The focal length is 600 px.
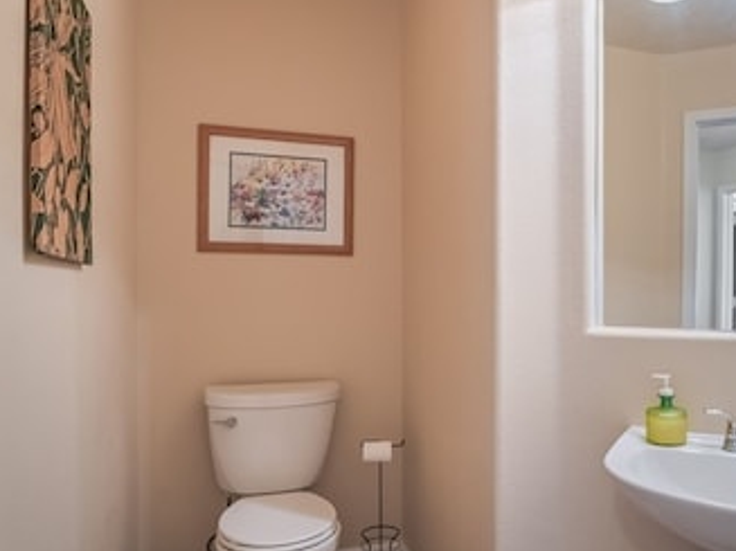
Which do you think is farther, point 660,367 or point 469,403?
point 469,403

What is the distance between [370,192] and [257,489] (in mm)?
1177

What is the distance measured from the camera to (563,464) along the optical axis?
1551 millimetres

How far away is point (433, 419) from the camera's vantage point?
209 cm

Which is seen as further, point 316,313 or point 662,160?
point 316,313

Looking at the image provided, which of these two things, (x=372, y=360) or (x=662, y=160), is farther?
(x=372, y=360)

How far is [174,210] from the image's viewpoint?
93.0 inches

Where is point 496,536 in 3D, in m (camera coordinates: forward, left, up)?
(1.56, -0.35, -0.69)

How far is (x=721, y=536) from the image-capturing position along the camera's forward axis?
1052 mm

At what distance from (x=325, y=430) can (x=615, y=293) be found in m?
1.19

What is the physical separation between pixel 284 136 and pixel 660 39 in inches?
55.4

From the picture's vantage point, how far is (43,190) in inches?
47.2

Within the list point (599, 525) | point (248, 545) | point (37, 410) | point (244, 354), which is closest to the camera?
point (37, 410)

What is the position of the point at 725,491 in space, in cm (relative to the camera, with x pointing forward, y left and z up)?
(126, -83, -50)

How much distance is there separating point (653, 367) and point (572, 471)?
14.0 inches

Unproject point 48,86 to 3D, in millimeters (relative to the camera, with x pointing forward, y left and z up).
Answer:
(1224, 556, 340)

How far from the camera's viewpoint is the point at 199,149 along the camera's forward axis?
2.38 m

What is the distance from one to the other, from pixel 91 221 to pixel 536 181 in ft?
3.66

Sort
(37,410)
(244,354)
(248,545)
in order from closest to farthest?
(37,410) < (248,545) < (244,354)

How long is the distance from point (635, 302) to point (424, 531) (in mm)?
1198

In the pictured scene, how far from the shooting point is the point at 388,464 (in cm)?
248

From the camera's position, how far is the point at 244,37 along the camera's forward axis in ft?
7.92

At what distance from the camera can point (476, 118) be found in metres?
1.71
